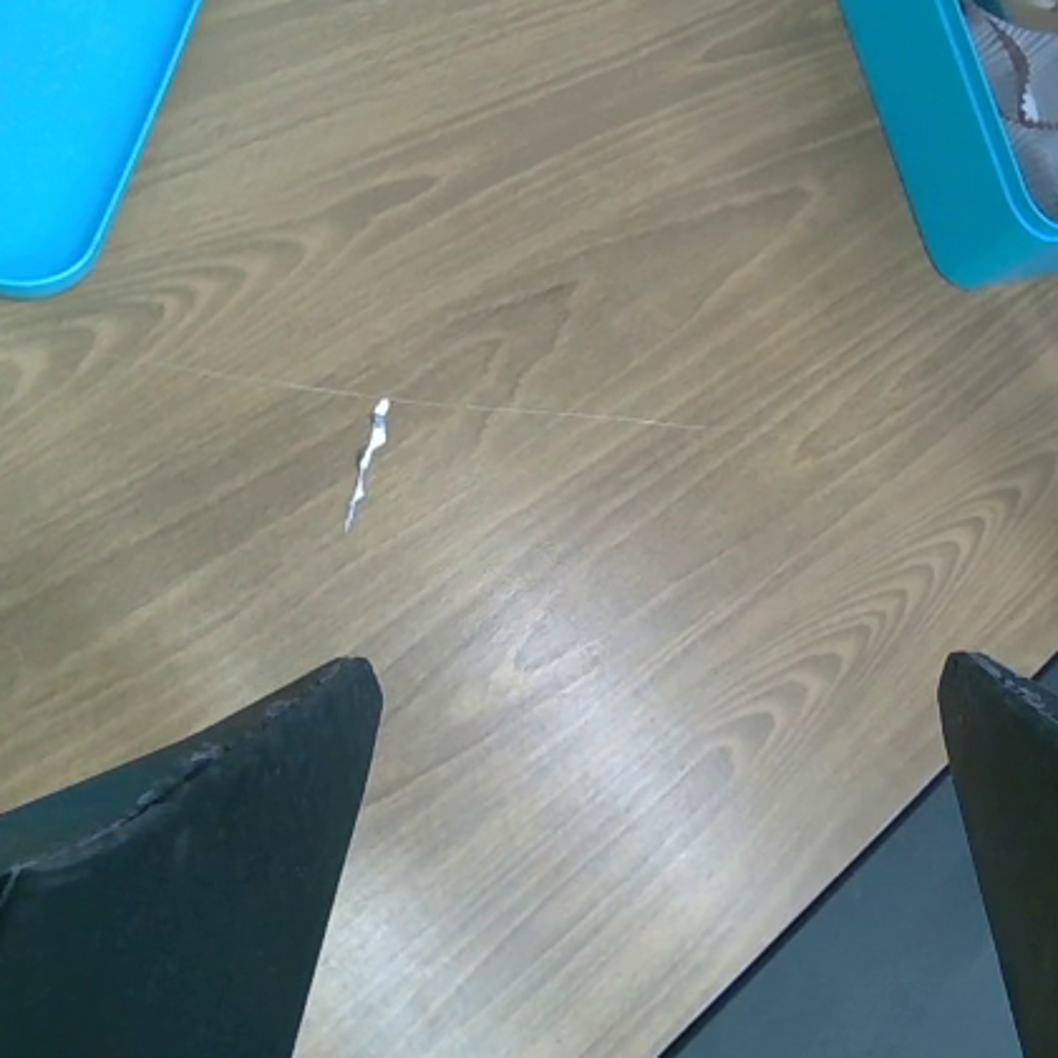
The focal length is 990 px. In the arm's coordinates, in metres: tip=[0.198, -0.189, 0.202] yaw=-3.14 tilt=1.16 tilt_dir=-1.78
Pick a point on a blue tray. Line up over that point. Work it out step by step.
Blue tray: at (11, 69)
Going straight down, the gripper lands at: (401, 740)
Gap right in the picture: about -0.132 m
Gap up in the picture: about 0.200 m
Picture right, in the arm's axes = (cos(yaw), sin(yaw)) = (cos(-3.14), sin(-3.14)) = (-1.000, -0.002)
Picture up, in the arm's axes = (-sin(yaw), cos(yaw)) = (0.002, -1.000)
Move = gap right * picture right + gap up * picture up = -0.132 * (-1.000, -0.002) + 0.200 * (0.002, -1.000) = (0.132, -0.200) m
Goal = tip + move = (0.198, -0.189) + (0.132, -0.200) = (0.330, -0.389) m
Distance to move = sqrt(0.132^2 + (-0.200)^2) = 0.240 m
Lined up to begin with (within 0.02 m)? 0.240 >= 0.02, so no
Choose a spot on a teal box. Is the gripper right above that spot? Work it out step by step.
Teal box: at (986, 227)
Going straight down, the gripper lands at: (401, 740)
Gap right in the picture: about 0.234 m
Gap up in the picture: about 0.226 m
Picture right, in the arm's axes = (cos(yaw), sin(yaw)) = (cos(-3.14), sin(-3.14)) = (-1.000, -0.002)
Picture up, in the arm's axes = (-sin(yaw), cos(yaw)) = (0.002, -1.000)
Move = gap right * picture right + gap up * picture up = 0.234 * (-1.000, -0.002) + 0.226 * (0.002, -1.000) = (-0.234, -0.226) m
Goal = tip + move = (0.198, -0.189) + (-0.234, -0.226) = (-0.036, -0.415) m
Distance to move = sqrt((-0.234)^2 + (-0.226)^2) = 0.325 m
Lined up (within 0.02 m)? 0.325 >= 0.02, so no
